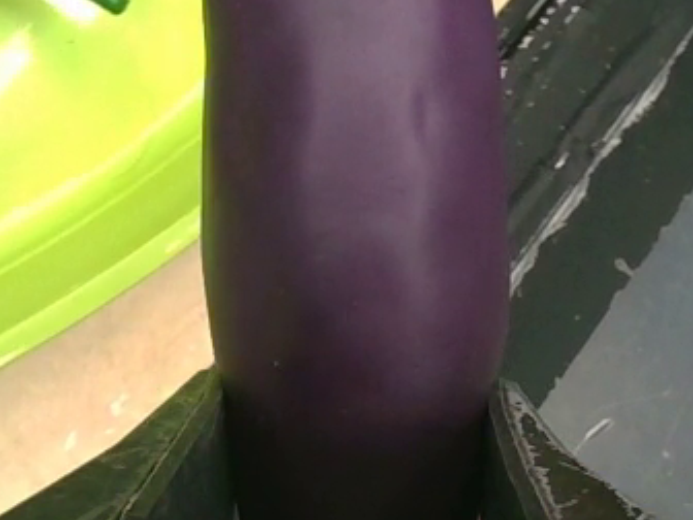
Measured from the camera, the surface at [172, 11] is 33.2cm away.
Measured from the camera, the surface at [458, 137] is 11.7cm away.
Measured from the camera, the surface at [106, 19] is 32.4cm away.
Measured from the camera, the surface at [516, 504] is 9.2cm away.
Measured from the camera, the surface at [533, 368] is 38.8cm away.
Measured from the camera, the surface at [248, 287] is 12.3cm away.
